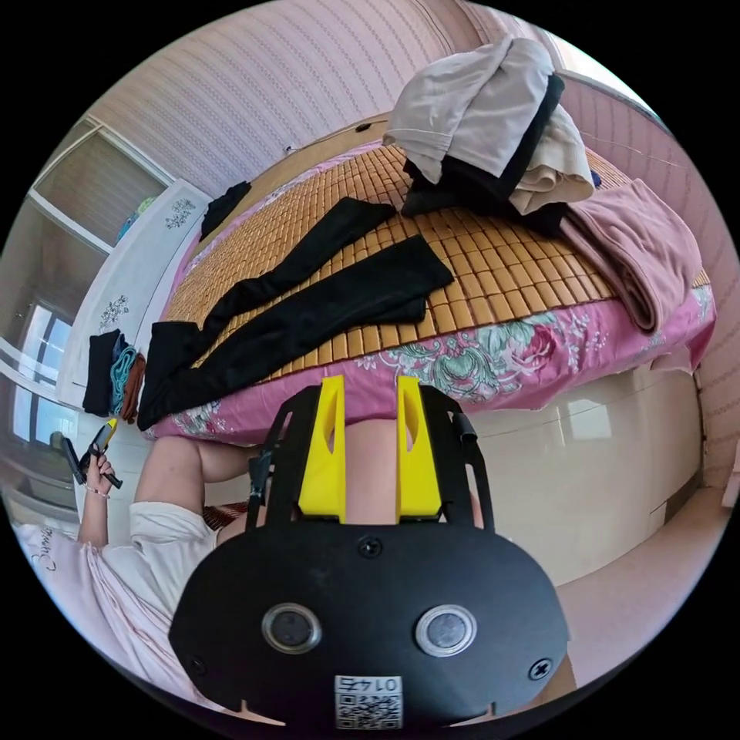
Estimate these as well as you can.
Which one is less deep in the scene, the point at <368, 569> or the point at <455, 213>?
The point at <368, 569>.

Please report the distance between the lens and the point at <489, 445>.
About 24.2 inches.

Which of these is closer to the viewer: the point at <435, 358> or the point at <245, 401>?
The point at <435, 358>.

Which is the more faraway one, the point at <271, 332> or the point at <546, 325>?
The point at <271, 332>.

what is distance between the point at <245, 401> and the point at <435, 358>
About 12.8 inches.

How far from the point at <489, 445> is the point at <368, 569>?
About 27.9 inches.

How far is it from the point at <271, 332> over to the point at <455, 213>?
About 14.6 inches.

